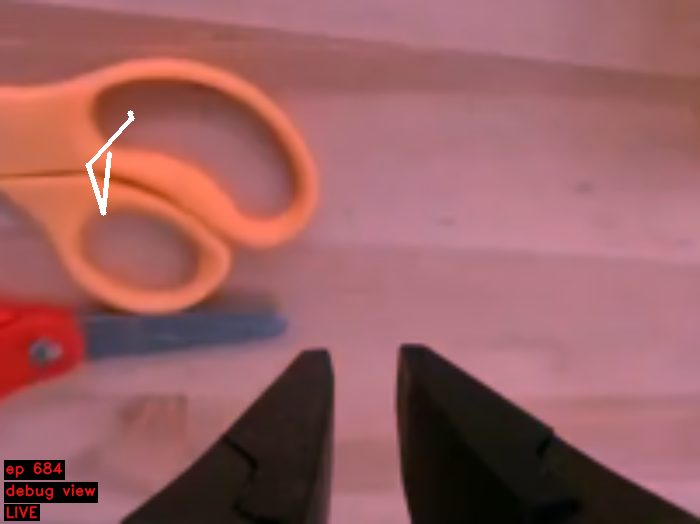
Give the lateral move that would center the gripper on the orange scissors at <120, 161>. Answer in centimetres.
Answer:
4.9cm to the left.
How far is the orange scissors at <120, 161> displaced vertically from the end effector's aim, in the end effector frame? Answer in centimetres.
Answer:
2.2cm up in the wrist view.
